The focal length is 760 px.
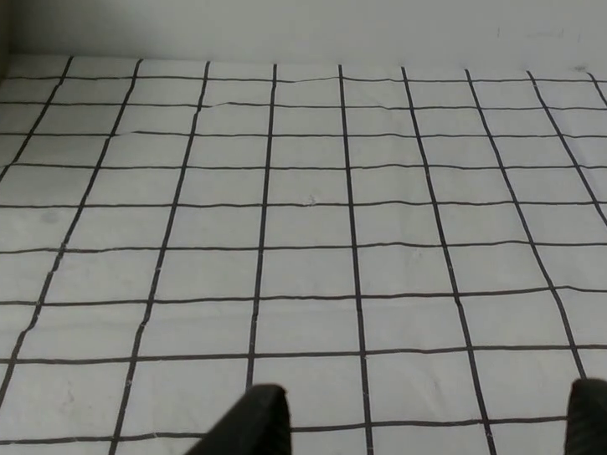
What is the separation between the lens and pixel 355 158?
494 mm

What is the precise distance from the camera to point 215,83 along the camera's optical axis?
571mm

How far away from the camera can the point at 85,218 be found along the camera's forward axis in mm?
431

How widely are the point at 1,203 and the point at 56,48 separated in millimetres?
202

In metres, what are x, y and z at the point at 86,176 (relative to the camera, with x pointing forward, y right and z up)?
(0.465, -0.126, 0.030)

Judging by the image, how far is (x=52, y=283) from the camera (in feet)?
1.269

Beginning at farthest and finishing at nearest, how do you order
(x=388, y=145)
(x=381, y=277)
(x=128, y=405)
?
(x=388, y=145), (x=381, y=277), (x=128, y=405)

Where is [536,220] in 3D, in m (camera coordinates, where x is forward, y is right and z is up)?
(0.447, 0.140, 0.004)

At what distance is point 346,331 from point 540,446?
10.5cm

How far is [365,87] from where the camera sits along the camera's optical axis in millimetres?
574

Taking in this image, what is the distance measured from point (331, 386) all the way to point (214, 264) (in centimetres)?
10.1

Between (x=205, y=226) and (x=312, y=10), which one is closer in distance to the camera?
(x=205, y=226)

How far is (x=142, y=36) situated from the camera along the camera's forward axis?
1.946ft

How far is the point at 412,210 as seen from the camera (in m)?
0.449

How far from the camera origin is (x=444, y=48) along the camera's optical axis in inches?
23.63

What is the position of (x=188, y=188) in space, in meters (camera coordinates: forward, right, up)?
(0.459, -0.067, 0.023)

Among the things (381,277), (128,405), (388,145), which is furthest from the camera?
(388,145)

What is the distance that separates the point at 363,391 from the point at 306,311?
2.22 inches

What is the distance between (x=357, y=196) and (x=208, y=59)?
0.687ft

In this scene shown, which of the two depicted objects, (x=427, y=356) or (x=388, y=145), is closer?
(x=427, y=356)

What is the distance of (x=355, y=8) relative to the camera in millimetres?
579

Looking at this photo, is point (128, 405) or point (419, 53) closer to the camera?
point (128, 405)

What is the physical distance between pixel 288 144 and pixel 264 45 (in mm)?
128
